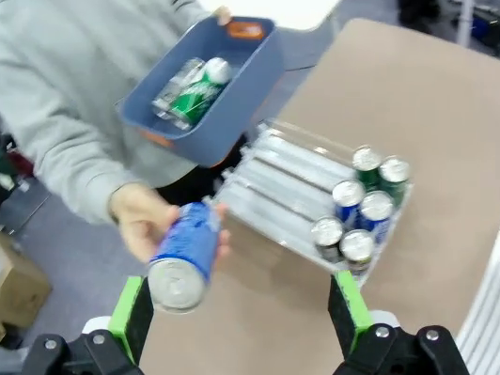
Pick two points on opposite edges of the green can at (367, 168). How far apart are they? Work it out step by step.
Real size ≈ 4.3 cm
Edges: (354, 168), (379, 168)
Size in pixels = 379 − 354 = 25 px
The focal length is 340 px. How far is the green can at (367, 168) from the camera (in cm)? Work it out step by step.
Depth = focal length × real size ÷ size in pixels = 340 × 4.3 ÷ 25 = 58.5 cm
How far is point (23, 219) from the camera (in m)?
2.25
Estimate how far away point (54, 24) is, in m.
0.50
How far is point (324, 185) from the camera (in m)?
0.71
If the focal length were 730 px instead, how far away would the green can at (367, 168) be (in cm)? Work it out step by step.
Depth = focal length × real size ÷ size in pixels = 730 × 4.3 ÷ 25 = 125.6 cm
